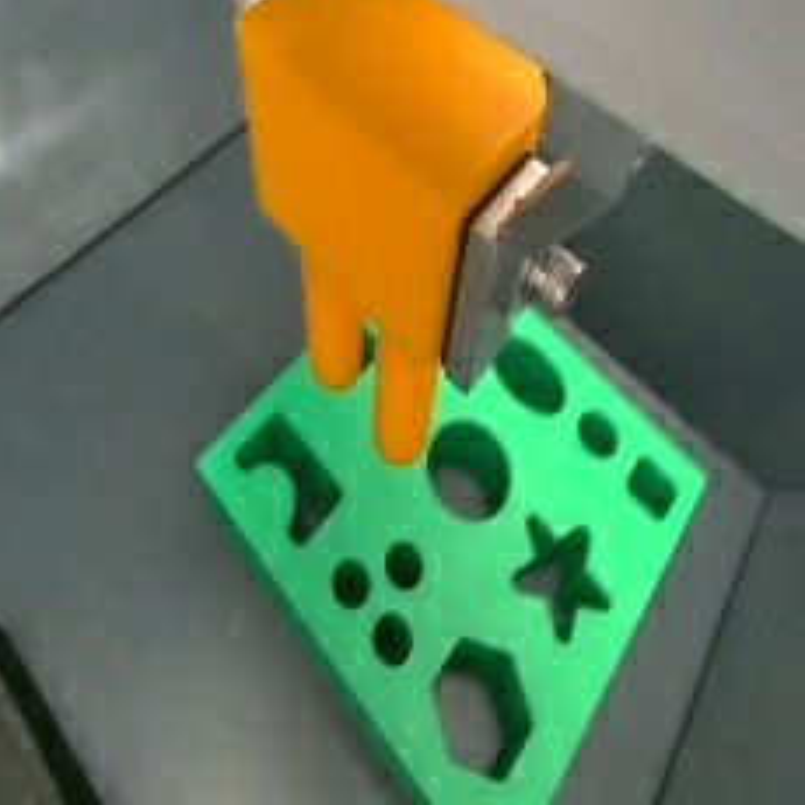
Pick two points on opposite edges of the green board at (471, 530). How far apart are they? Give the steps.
Actual size ≈ 23.6 cm
Edge pixels: (331, 671), (615, 386)
Apparent size = √((615 - 331)² + (671 - 386)²) = 402 px
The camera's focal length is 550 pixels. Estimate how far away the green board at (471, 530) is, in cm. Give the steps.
Distance from the camera = focal length · actual size / apparent size = 550 · 23.6 / 402 = 32.3 cm
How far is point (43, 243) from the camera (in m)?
0.44
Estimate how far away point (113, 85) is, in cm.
46.7
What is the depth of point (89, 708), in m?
0.31
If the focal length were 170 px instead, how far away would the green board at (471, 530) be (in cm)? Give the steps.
Distance from the camera = focal length · actual size / apparent size = 170 · 23.6 / 402 = 10.0 cm
